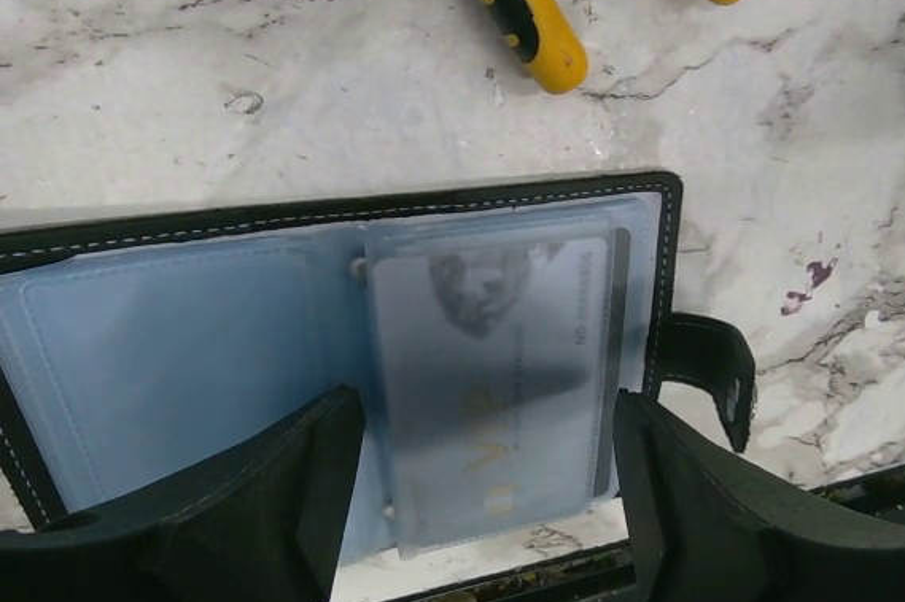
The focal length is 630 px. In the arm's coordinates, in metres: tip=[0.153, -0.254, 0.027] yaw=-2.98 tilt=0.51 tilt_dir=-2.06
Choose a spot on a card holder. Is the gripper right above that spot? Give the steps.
Card holder: at (479, 312)
Going straight down, the gripper lands at: (478, 391)
Offset right in the image: about 0.001 m
Offset up in the image: about 0.022 m
Image right, in the arm's axes = (cos(yaw), sin(yaw)) = (cos(-2.98), sin(-2.98)) = (-0.987, -0.161)
Image up, in the arm's axes = (-sin(yaw), cos(yaw)) = (0.161, -0.987)
Move = offset right * image right + offset up * image up = 0.001 * (-0.987, -0.161) + 0.022 * (0.161, -0.987) = (0.003, -0.022) m
Target = tip + move = (0.153, -0.254) + (0.003, -0.022) = (0.156, -0.276) m
Length of the move = sqrt(0.003^2 + (-0.022)^2) = 0.022 m
Lined up (within 0.02 m)? 0.022 >= 0.02, so no
